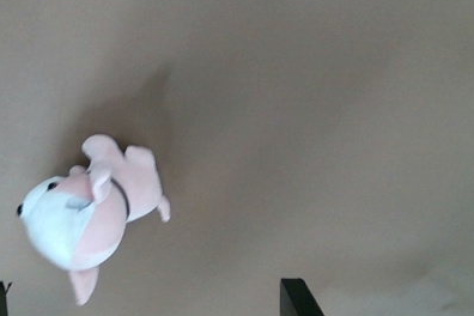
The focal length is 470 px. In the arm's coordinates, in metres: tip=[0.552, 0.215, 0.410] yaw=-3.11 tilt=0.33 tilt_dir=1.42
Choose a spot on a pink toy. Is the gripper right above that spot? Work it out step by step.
Pink toy: pixel (77, 214)
Where the gripper would land: (182, 18)
Gap right in the image ≈ -0.099 m
Gap up in the image ≈ -0.162 m
Image right, in the arm's axes = (cos(yaw), sin(yaw)) = (cos(-3.11), sin(-3.11)) = (-1.000, -0.032)
Image up, in the arm's axes = (-sin(yaw), cos(yaw)) = (0.032, -1.000)
Move = gap right · image right + gap up · image up = -0.099 · (-1.000, -0.032) + (-0.162) · (0.032, -1.000) = (0.094, 0.165) m
Target = tip + move = (0.552, 0.215) + (0.094, 0.165) = (0.646, 0.380) m
Distance to move = √(0.094² + 0.165²) = 0.190 m
Lined up (within 0.02 m)? 0.190 ≥ 0.02, so no
